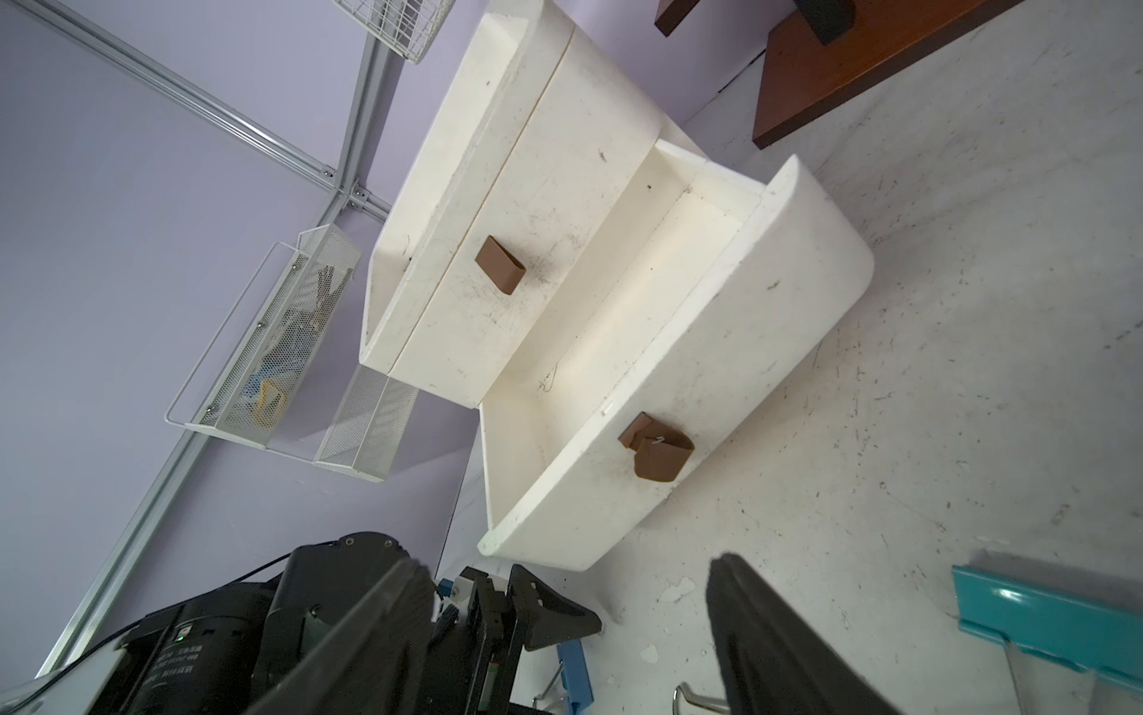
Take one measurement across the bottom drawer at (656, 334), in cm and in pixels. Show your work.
Real span ≈ 25.1 cm
Endpoints: (489, 522), (805, 168)
Span in pixels = √((805 - 489)² + (522 - 168)²) = 475 px
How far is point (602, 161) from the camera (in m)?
0.265
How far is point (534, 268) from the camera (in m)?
0.292
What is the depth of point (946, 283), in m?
0.239
